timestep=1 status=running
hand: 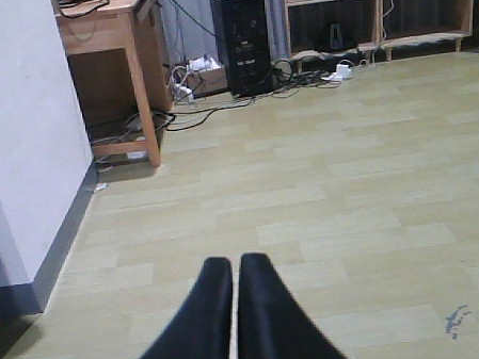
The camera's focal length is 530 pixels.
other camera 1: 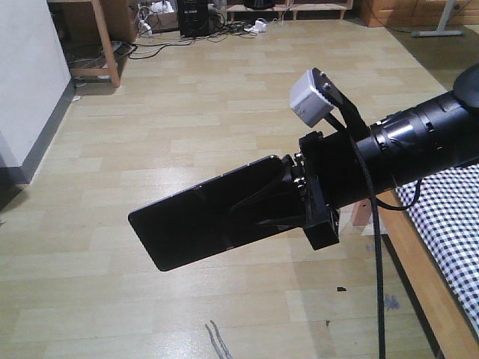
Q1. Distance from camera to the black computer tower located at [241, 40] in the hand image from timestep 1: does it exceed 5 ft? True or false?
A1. True.

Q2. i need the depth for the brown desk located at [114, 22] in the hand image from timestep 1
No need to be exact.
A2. 7 ft.

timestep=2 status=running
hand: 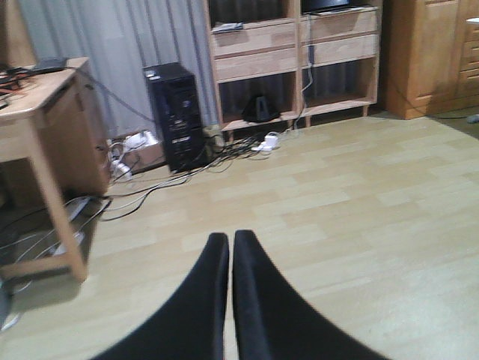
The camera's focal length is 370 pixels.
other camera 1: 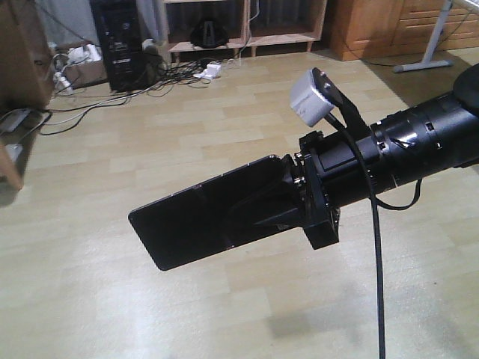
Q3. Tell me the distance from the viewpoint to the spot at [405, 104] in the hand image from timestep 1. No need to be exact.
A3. 9 ft.

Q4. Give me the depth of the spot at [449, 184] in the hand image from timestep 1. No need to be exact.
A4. 6 ft.

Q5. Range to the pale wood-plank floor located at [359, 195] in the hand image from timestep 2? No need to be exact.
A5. 6 ft.

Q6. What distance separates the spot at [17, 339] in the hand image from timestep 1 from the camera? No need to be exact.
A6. 5 ft.

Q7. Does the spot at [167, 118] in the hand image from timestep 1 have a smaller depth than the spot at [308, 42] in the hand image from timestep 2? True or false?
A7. False.

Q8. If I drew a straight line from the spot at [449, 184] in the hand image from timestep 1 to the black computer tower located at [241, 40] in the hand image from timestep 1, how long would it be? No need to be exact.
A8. 5 ft.

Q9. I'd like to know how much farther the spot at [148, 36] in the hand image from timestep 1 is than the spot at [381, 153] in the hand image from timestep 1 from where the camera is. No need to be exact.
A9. 2 ft.

